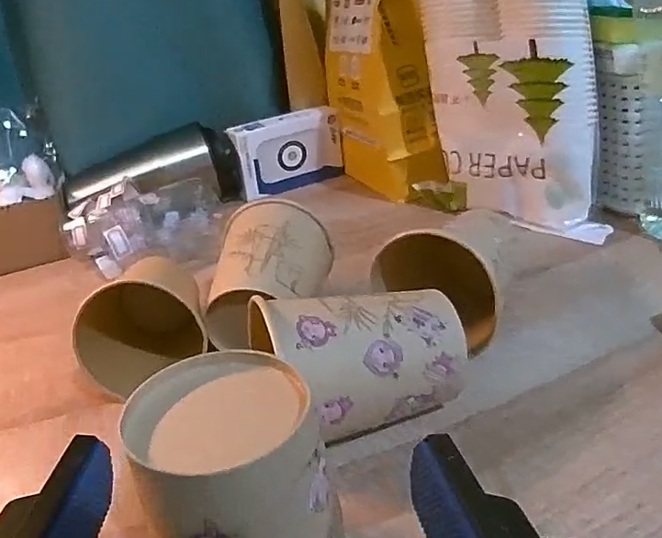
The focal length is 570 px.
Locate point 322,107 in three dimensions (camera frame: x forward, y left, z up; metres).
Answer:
(0.592, 0.007, 0.173)

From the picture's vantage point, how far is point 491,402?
255 millimetres

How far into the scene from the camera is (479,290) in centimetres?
27.4

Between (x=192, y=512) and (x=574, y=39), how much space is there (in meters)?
0.385

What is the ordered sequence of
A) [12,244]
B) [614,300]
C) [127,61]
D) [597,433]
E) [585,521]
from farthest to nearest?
[127,61] > [12,244] > [614,300] > [597,433] > [585,521]

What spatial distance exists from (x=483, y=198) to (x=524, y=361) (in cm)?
19.4

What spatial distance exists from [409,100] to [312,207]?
136 millimetres

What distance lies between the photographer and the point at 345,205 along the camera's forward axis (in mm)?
531

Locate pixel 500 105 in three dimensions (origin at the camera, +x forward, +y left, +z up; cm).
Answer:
(40.0, -12.9, 12.2)

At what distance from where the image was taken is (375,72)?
1.571 feet

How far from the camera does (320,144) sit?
1.958 ft

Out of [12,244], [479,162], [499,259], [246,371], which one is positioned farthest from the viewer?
[12,244]

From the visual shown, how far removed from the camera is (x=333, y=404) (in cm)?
21.0

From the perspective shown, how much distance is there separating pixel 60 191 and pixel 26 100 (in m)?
0.127

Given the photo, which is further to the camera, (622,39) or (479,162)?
(479,162)

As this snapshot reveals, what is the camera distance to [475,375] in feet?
0.905

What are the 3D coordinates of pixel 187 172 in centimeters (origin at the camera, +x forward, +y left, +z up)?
(52.4, 13.5, 9.3)

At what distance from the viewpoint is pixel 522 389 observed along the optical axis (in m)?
0.259

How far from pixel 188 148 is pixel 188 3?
0.511ft

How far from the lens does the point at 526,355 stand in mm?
284

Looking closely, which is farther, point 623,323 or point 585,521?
point 623,323

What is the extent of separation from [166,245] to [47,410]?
0.582 ft

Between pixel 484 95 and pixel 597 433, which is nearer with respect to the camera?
pixel 597 433
